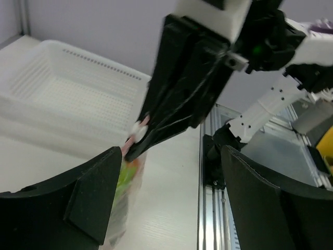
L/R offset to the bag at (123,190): Left by 48 millimetres
